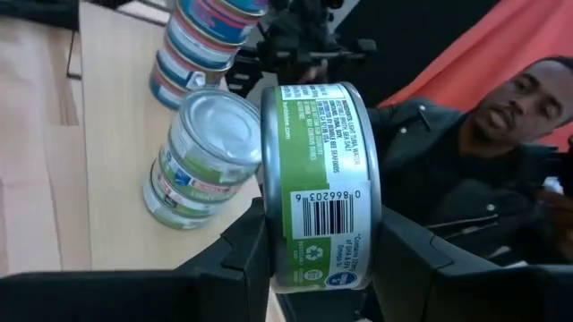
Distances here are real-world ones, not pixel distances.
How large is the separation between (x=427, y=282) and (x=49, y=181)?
18.97 inches

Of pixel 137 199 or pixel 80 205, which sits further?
pixel 80 205

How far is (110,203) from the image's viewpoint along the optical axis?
0.282m

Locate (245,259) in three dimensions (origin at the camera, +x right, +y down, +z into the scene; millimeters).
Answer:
(-9, 21, 62)

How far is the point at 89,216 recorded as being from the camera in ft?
0.871

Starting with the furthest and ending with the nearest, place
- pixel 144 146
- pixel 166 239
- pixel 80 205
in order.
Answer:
1. pixel 80 205
2. pixel 144 146
3. pixel 166 239

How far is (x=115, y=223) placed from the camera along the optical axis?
275 millimetres

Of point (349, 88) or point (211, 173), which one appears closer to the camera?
point (349, 88)

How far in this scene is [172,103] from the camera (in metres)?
0.378

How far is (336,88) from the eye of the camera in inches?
4.07

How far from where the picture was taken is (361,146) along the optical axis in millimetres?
89

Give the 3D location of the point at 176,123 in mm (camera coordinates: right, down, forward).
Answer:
(-91, -33, 234)

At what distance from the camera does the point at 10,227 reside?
0.339 m

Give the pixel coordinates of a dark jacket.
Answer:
(466, 170)

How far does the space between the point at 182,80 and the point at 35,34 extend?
1.163 ft

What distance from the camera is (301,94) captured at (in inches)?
3.93

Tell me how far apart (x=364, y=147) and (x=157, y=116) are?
0.343 metres

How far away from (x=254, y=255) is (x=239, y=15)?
0.285 meters
